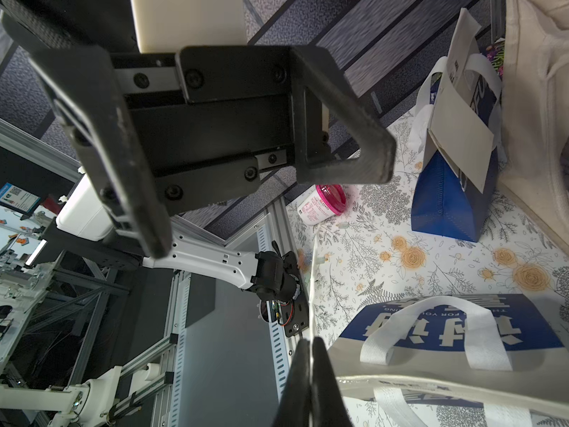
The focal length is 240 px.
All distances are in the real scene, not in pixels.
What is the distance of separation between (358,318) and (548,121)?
306mm

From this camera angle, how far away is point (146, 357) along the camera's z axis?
84.4 centimetres

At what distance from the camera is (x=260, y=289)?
0.506 m

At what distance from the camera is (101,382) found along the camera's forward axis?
871mm

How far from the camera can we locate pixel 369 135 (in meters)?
0.090

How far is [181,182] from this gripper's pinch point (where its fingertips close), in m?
0.089

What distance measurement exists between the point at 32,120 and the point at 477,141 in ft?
2.680

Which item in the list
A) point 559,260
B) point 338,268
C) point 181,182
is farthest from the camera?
point 338,268

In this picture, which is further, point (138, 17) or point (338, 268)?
point (338, 268)

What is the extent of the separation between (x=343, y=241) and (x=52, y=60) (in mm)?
549

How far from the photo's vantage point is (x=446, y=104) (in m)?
0.268

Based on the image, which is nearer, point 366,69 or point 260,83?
point 260,83

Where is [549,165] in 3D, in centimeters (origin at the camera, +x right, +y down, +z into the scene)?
(32.1, -5.4, 25.9)

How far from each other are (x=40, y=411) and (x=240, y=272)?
2.855 ft

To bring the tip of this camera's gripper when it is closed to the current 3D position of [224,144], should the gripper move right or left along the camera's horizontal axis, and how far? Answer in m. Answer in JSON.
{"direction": "left", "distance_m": 0.040}

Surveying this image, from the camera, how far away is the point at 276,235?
0.741 meters

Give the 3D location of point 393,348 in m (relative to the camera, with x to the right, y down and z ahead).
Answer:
(0.107, 0.122, 0.222)

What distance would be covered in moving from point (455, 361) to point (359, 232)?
0.389 m

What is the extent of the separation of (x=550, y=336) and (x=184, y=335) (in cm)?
88.2

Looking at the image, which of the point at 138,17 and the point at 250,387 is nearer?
the point at 138,17

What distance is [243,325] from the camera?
0.665 meters

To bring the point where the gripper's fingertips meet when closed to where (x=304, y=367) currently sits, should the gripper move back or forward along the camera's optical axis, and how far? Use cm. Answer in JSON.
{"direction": "back", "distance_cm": 1.9}

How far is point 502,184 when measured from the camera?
0.399m

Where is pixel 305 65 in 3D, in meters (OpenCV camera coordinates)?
(0.010, -0.065, 0.112)

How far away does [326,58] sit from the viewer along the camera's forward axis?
0.114 meters

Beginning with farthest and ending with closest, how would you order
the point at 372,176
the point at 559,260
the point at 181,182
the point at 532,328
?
the point at 559,260, the point at 532,328, the point at 181,182, the point at 372,176

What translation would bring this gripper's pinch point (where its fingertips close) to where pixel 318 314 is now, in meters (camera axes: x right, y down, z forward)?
(0.070, 0.160, 0.437)
